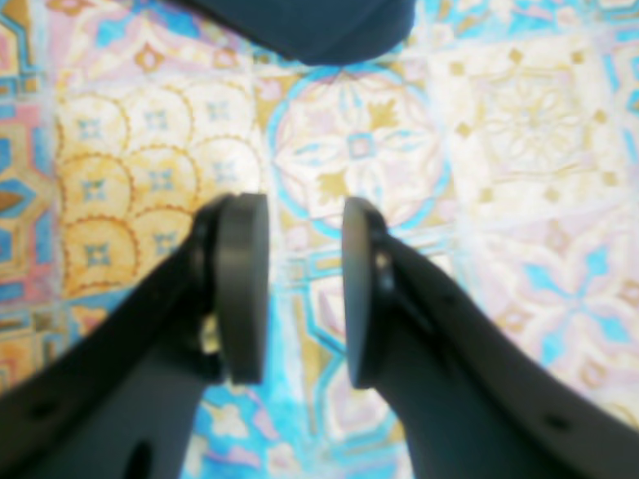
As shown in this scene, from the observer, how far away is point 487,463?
0.200 ft

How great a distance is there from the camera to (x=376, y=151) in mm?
207

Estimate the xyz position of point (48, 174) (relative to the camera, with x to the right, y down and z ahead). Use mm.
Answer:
(-113, -27, 181)

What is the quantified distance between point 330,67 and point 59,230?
0.139 meters

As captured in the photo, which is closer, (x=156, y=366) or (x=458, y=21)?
(x=156, y=366)

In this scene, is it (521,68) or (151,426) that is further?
(521,68)

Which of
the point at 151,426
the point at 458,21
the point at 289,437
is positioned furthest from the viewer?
the point at 458,21

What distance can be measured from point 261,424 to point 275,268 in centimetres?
6.4

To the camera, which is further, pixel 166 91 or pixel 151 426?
pixel 166 91

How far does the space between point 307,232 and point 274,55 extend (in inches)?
3.29

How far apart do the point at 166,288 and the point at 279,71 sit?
0.151 m

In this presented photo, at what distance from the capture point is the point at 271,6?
184mm

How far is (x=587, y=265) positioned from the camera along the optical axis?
21.3 cm

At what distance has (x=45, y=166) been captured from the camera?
7.13 inches

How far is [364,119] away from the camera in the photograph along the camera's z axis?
20.9cm

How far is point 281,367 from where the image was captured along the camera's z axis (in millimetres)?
182

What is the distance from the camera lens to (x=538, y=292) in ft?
0.678

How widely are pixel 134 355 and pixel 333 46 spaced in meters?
0.166

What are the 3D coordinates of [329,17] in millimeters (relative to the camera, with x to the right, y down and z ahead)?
(4, -89, 184)

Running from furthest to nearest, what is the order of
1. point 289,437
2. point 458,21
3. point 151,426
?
point 458,21 > point 289,437 > point 151,426

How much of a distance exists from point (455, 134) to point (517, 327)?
93 mm

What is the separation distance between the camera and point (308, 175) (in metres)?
0.200

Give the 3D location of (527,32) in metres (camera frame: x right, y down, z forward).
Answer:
(0.104, -0.104, 0.233)
